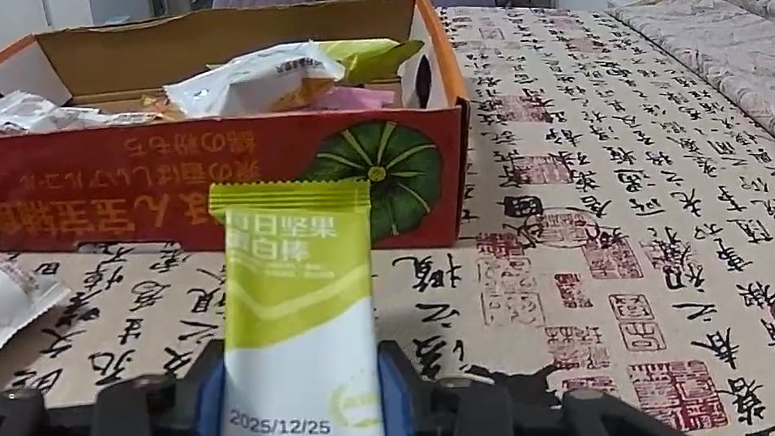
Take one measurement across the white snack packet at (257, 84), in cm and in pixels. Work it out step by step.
True size ~ 8.5 cm
Opposite edges: (174, 106), (338, 63)
Apparent size = sqrt((338 - 174)**2 + (106 - 63)**2) = 170 px
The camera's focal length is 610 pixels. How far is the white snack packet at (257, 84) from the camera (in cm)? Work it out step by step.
Distance from the camera = focal length * true size / apparent size = 610 * 8.5 / 170 = 30.5 cm
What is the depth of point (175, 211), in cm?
28.0
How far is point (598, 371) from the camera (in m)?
0.201
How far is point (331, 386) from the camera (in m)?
0.128
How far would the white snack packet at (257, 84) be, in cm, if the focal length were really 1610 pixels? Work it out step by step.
Distance from the camera = focal length * true size / apparent size = 1610 * 8.5 / 170 = 80.5 cm
